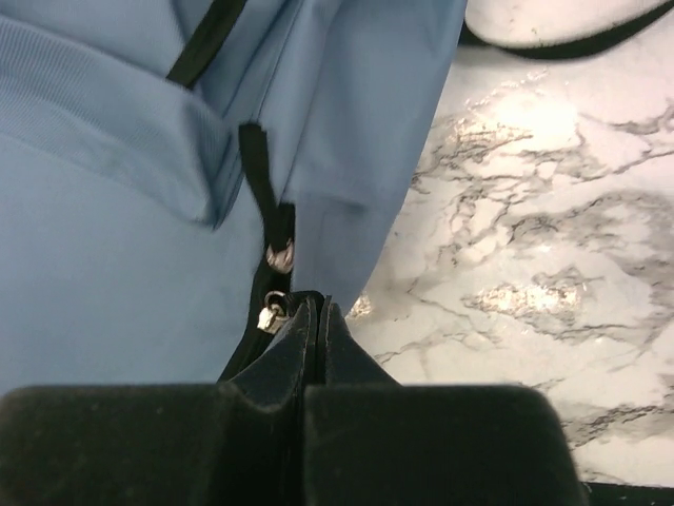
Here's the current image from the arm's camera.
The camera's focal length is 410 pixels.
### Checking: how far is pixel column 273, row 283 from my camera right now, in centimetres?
I'd say 17.2 centimetres.

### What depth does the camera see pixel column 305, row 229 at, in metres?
Looks like 0.175 metres.

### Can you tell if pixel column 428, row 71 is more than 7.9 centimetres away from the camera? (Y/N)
Y.

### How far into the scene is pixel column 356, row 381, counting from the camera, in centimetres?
I'd say 7.8 centimetres.

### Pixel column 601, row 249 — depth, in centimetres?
Approximately 22.5 centimetres.

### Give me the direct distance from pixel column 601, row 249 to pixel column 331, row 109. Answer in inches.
roughly 6.5 inches

